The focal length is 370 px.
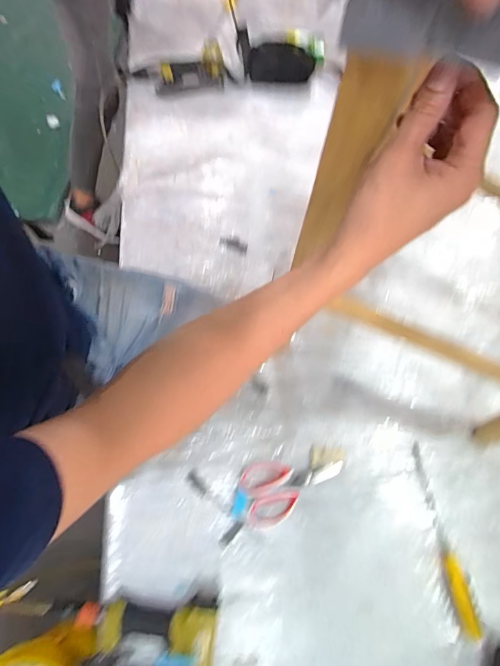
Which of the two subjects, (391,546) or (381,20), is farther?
(391,546)

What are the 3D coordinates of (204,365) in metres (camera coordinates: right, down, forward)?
(-0.034, 0.024, 0.278)

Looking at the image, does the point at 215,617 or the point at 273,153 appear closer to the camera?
the point at 215,617

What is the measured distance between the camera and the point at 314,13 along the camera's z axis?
1064mm

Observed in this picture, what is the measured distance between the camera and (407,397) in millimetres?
728

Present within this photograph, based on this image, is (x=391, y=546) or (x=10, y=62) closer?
(x=391, y=546)

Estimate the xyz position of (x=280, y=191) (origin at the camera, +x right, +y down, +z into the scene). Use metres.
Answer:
(0.074, -0.345, 0.897)

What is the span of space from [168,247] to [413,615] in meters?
0.837

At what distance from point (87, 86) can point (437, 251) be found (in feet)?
3.979

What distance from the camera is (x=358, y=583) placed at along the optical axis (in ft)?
2.051

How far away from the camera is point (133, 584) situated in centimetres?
60.4

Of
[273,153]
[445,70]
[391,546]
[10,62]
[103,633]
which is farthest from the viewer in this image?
[10,62]

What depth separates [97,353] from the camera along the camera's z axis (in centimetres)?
51.2

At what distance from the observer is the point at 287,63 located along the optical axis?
1.016m

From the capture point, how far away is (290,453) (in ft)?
2.223

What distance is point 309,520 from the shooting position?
653 mm

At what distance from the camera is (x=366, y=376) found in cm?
73.8

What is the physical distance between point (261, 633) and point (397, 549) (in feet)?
0.869

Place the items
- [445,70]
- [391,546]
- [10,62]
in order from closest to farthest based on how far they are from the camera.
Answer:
[445,70] → [391,546] → [10,62]

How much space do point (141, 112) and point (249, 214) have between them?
1.376ft

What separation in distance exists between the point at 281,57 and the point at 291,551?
1205mm

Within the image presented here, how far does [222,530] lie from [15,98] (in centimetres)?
227.5

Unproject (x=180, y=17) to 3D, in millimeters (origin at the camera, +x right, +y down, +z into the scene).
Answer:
(-210, -954, 1111)
